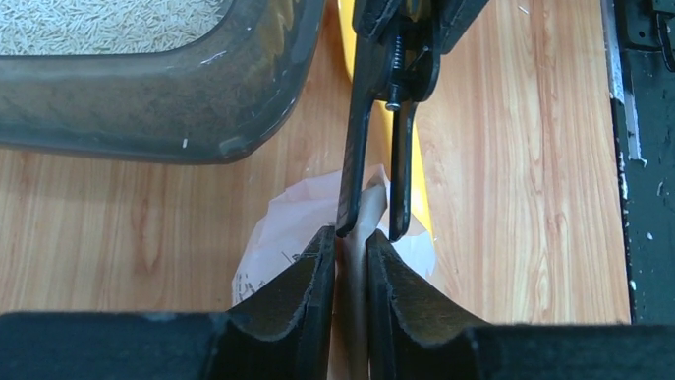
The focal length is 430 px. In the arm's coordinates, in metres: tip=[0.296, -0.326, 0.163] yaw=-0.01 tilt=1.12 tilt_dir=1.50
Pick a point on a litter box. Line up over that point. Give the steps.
Litter box: at (186, 104)
Going straight down, the gripper lands at: (350, 237)
Offset right in the picture ~ -0.075 m
Offset up in the picture ~ 0.069 m
Picture right, in the arm's axes = (cos(yaw), sin(yaw)) = (cos(-0.01), sin(-0.01)) = (1.000, -0.010)
Picture up, in the arm's axes = (-sin(yaw), cos(yaw)) = (0.010, 1.000)
Move = offset right * picture right + offset up * picture up = -0.075 * (1.000, -0.010) + 0.069 * (0.010, 1.000) = (-0.074, 0.070) m
Goal = tip + move = (0.296, -0.326) + (-0.074, 0.070) = (0.222, -0.256) m
Distance to move = sqrt((-0.074)**2 + 0.070**2) = 0.102 m
Lined up already (within 0.02 m)? 0.102 >= 0.02, so no
